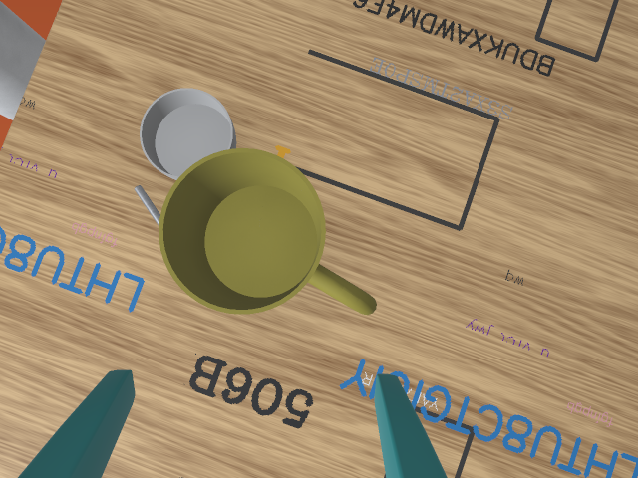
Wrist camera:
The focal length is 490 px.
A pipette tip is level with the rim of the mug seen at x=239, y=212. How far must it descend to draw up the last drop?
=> approximately 8.0 cm
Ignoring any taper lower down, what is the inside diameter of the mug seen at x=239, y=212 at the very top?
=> approximately 6.7 cm
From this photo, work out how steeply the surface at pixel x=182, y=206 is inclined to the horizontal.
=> approximately 90 degrees
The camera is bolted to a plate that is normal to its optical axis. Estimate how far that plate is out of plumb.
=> approximately 86 degrees
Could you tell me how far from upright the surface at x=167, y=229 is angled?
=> approximately 1 degree
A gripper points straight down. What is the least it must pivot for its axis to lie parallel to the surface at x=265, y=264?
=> approximately 90 degrees
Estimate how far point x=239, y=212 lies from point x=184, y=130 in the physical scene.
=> approximately 5.9 cm
